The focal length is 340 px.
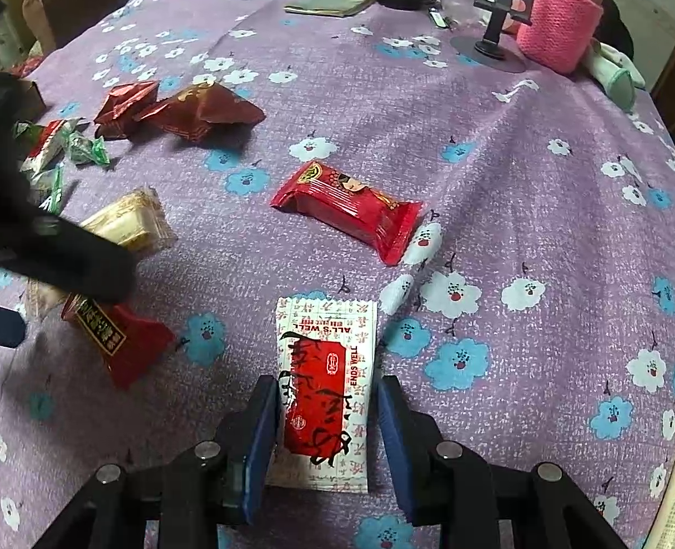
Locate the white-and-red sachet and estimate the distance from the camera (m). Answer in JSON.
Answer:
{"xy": [326, 388], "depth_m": 0.098}

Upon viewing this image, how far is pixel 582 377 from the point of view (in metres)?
0.12

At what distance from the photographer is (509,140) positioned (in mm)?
179

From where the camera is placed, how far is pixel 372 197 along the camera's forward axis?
146mm

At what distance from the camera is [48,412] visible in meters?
0.11

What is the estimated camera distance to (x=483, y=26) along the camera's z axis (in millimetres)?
309

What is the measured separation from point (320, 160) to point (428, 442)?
0.15 meters

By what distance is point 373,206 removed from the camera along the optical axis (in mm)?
145

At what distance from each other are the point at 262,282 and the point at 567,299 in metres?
0.14

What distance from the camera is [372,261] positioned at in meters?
0.15

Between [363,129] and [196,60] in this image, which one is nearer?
[363,129]

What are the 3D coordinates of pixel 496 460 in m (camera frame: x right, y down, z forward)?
(0.060, 0.068, 0.104)

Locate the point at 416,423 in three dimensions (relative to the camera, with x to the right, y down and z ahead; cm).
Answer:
(2.0, 3.7, 7.8)

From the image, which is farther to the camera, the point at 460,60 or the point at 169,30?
the point at 169,30

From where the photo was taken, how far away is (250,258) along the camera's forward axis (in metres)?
0.15

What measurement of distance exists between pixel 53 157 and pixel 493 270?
31.0 centimetres

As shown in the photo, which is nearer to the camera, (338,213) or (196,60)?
(338,213)

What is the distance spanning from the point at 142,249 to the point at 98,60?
0.34m
